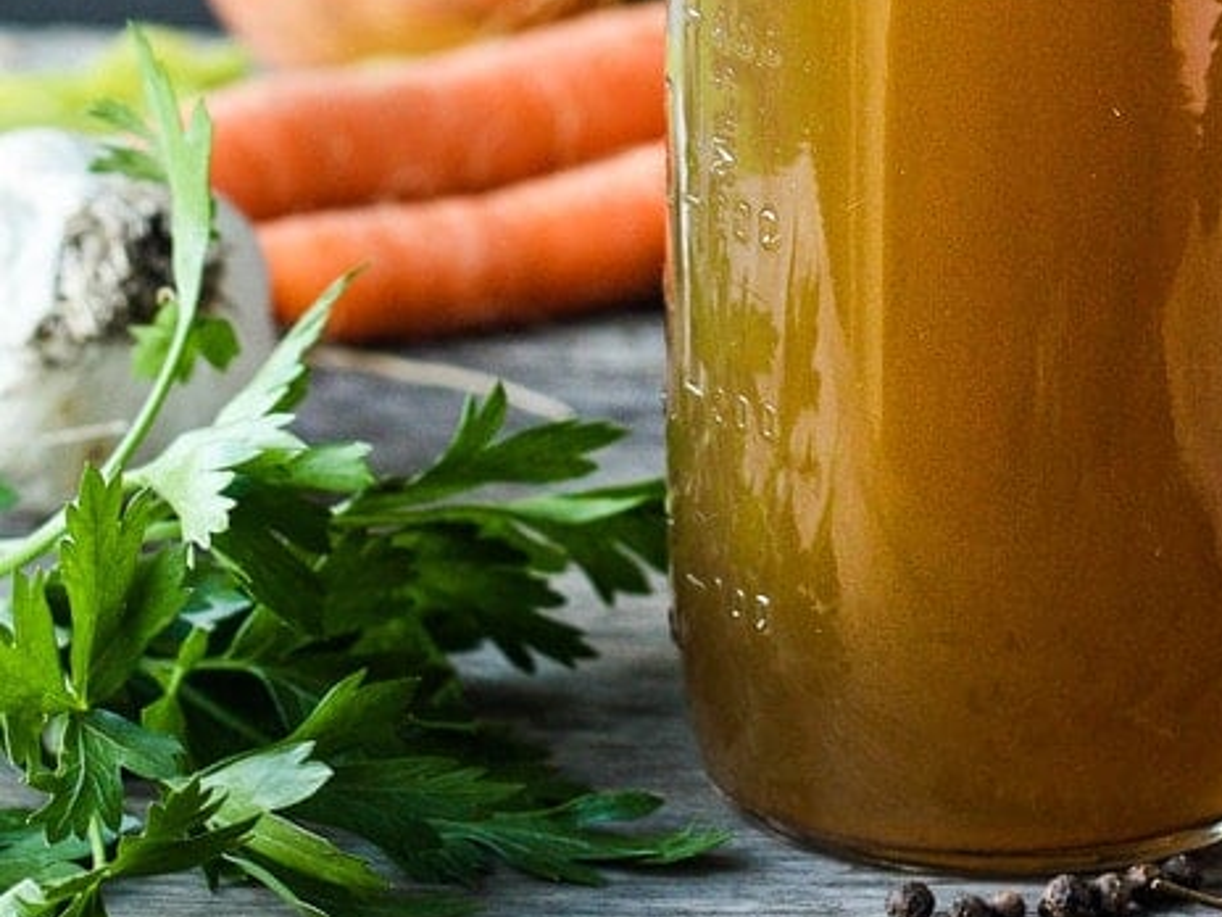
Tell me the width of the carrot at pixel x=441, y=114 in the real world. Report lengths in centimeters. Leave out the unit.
2.1
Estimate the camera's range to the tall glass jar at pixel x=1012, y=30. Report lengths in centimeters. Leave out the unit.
62.3
